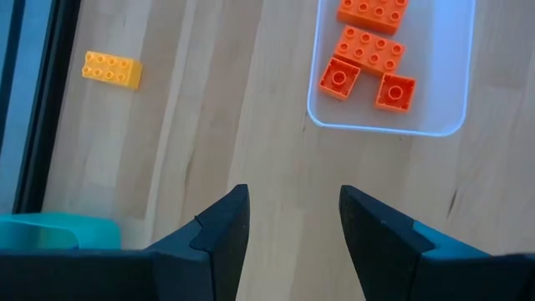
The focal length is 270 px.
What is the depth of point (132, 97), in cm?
33.5
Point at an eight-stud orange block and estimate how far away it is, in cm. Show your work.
Pixel: (376, 15)
Endpoints: (337, 17), (402, 17)
Span in pixels = 402 - 337 = 65 px
Physical span: about 6.5 cm
Depth = focal length * physical span / span in pixels = 270 * 6.5 / 65 = 27.0 cm
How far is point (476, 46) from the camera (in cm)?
27.8
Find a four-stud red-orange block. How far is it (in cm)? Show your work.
Pixel: (340, 74)
Endpoints: (331, 96), (346, 63)
Span in pixels = sqrt((346 - 331)^2 + (96 - 63)^2) = 36 px
Physical span: about 3.6 cm
Depth = focal length * physical span / span in pixels = 270 * 3.6 / 36 = 27.0 cm
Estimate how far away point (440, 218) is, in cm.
27.7
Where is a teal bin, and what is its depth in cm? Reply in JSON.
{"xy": [42, 234], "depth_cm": 34.4}
